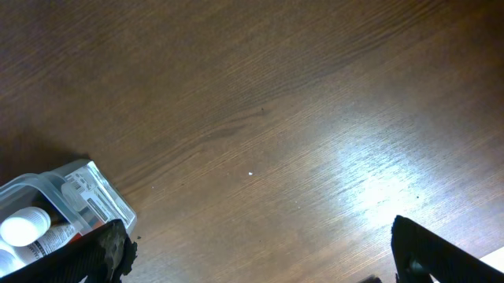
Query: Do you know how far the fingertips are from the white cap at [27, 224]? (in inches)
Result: about 9.3 in
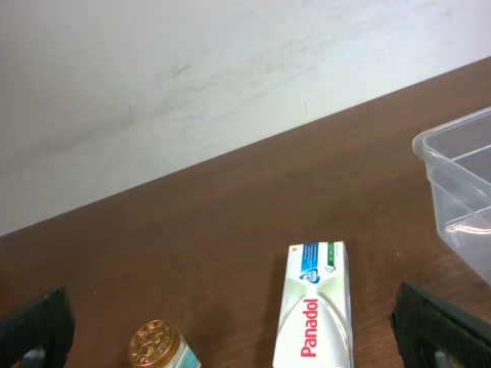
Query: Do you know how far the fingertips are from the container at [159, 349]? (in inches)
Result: about 6.5 in
